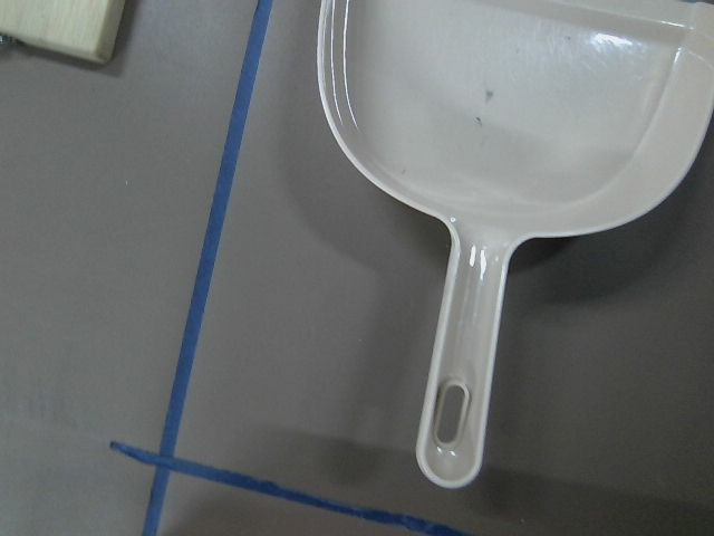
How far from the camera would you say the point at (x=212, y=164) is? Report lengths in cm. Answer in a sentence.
The point at (x=212, y=164) appears at a camera distance of 33.4cm.
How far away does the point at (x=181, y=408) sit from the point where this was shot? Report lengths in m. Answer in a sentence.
The camera sees the point at (x=181, y=408) at a depth of 0.343m.
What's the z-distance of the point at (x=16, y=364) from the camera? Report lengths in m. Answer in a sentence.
The point at (x=16, y=364) sits 0.345m from the camera.
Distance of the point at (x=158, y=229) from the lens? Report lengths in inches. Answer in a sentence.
In camera coordinates, the point at (x=158, y=229) has a depth of 13.3in.
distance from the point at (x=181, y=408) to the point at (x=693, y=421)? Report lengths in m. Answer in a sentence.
The point at (x=181, y=408) and the point at (x=693, y=421) are 0.332m apart.
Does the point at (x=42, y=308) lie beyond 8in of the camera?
Yep
